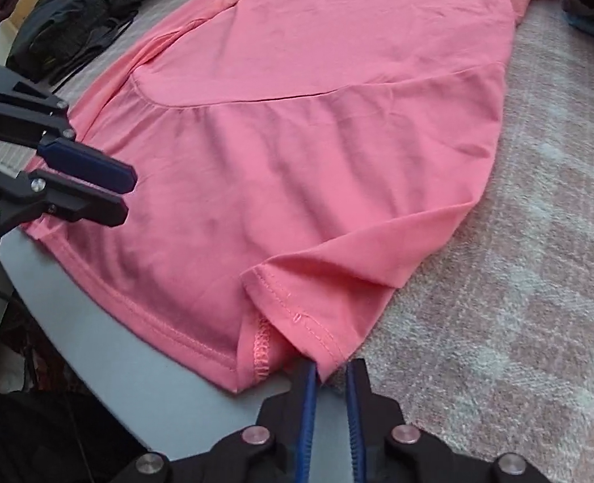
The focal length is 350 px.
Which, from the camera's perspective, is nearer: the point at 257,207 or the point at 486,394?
the point at 486,394

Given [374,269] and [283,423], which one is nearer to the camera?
[283,423]

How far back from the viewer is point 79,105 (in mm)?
279

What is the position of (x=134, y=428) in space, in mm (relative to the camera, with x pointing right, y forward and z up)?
(-78, 134, -84)

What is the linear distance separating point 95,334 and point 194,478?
133mm

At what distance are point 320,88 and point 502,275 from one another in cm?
14.7

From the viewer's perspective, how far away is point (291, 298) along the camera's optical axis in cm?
12.6

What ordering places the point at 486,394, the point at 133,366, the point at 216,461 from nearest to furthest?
1. the point at 216,461
2. the point at 486,394
3. the point at 133,366

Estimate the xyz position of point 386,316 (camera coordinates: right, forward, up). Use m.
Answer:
(0.036, 0.135, -0.030)

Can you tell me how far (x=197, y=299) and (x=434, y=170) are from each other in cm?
12.4

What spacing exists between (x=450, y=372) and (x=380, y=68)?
17.9 cm

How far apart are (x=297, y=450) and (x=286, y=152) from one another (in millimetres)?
144

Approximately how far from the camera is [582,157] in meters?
0.142

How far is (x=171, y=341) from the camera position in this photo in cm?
15.1

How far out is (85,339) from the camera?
16.3cm

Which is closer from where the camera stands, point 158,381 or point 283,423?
point 283,423

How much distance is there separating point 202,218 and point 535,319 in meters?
0.162

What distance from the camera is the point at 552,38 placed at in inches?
7.61

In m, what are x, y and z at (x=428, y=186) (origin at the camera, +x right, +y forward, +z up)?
(0.059, 0.150, 0.026)

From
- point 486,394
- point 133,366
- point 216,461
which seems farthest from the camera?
point 133,366

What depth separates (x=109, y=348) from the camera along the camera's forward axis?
0.514ft

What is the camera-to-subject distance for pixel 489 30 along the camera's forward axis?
0.199m

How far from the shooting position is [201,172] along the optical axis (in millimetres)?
191
